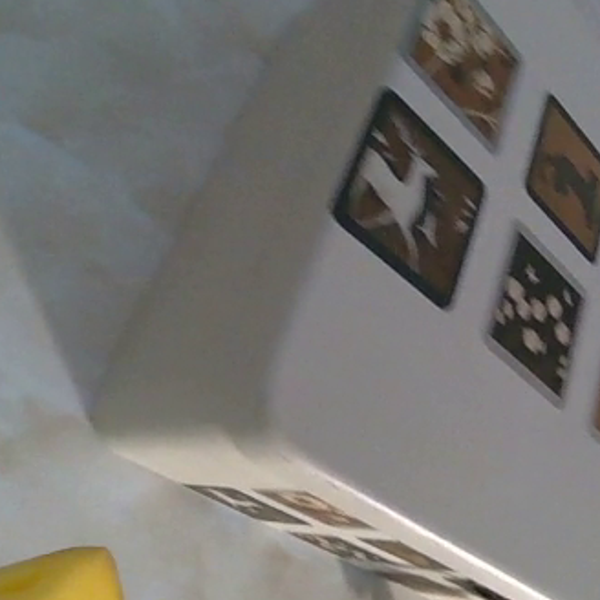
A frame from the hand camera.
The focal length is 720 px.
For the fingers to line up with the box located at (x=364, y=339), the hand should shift 6 mm left.
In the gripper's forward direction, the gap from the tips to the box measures 63 mm.
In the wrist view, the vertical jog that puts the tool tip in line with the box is 5 mm up.
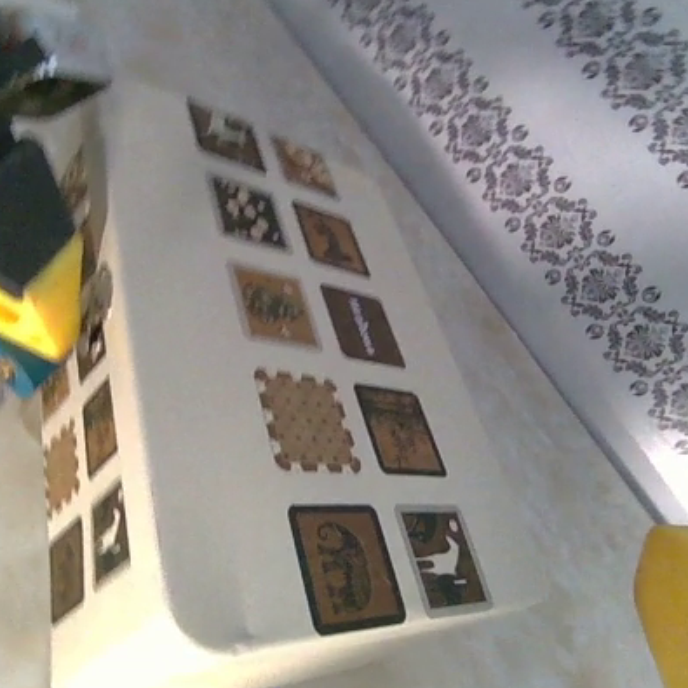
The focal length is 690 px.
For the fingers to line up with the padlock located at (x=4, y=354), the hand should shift 92 mm left.
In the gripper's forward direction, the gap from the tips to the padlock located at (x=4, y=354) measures 119 mm.
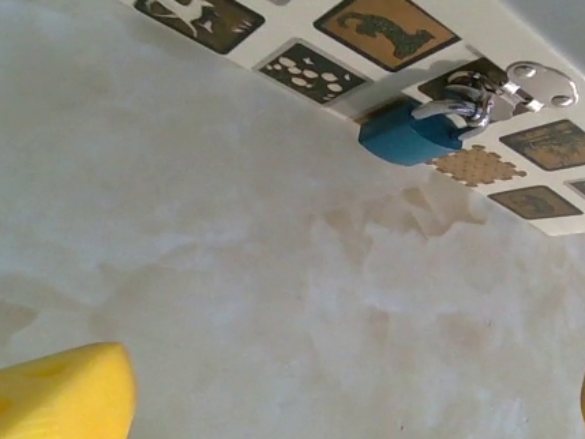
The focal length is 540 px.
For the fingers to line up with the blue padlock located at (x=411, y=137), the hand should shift 17 mm right.
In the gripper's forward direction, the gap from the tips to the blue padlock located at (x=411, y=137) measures 91 mm.
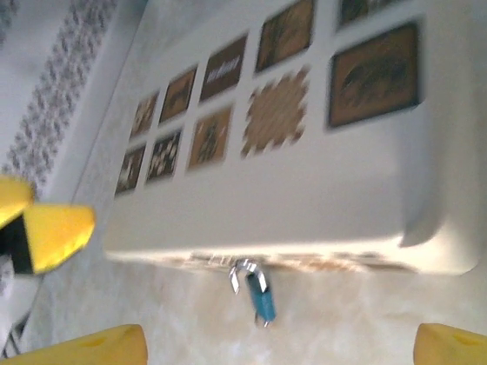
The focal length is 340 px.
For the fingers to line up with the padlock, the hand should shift 12 mm left.
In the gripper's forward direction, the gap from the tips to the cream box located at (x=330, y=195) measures 50 mm.
